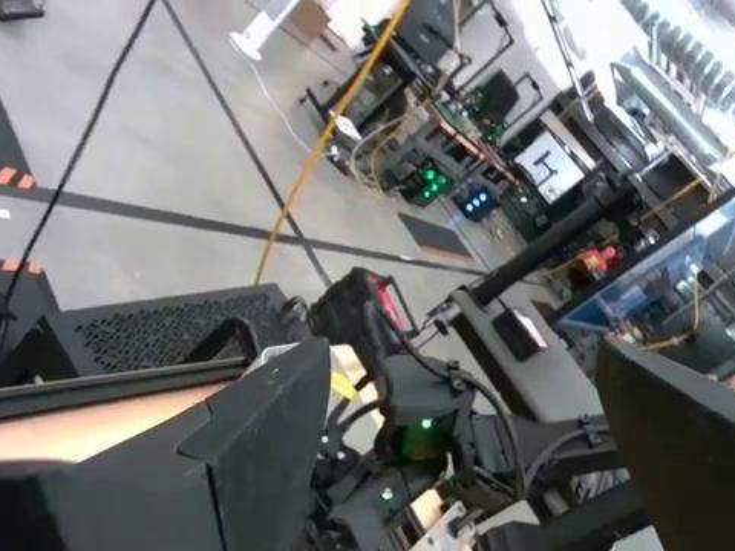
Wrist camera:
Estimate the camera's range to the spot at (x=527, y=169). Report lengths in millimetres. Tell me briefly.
Along the camera's viewing axis, the spot at (x=527, y=169) is 4866 millimetres out.
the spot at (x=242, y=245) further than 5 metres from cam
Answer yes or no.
no
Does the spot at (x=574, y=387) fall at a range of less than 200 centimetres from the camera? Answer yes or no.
yes
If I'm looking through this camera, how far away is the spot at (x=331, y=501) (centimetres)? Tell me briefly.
From the lens, the spot at (x=331, y=501) is about 36.6 centimetres away.
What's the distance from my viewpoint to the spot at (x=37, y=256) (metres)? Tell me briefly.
The distance from the camera to the spot at (x=37, y=256) is 1.619 metres.
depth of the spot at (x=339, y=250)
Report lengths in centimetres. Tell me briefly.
Seen from the camera, the spot at (x=339, y=250) lies at a depth of 316.1 centimetres.
